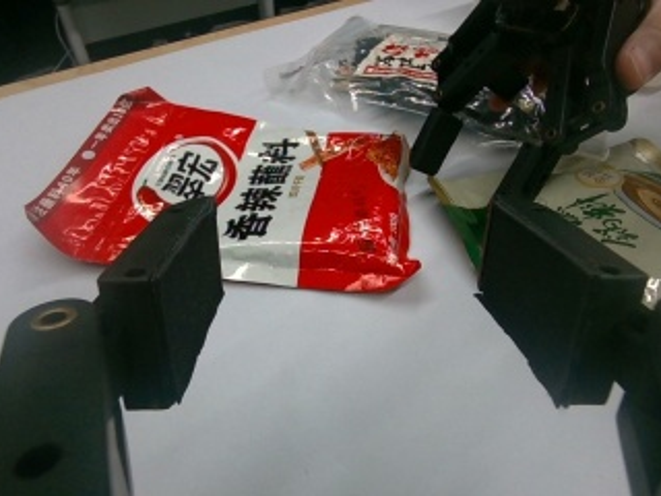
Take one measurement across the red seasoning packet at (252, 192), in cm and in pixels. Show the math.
Physical size ≈ 21.4 cm
Edge pixels: (64, 168), (406, 212)
Size in pixels = √((406 − 64)² + (212 − 168)²) = 345 px
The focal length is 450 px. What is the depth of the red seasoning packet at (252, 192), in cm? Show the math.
Depth = focal length × physical size ÷ size in pixels = 450 × 21.4 ÷ 345 = 27.9 cm
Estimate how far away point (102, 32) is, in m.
1.576
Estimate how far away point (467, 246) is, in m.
0.256
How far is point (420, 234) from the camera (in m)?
0.269
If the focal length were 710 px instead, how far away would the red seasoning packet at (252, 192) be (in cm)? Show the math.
Depth = focal length × physical size ÷ size in pixels = 710 × 21.4 ÷ 345 = 44.0 cm
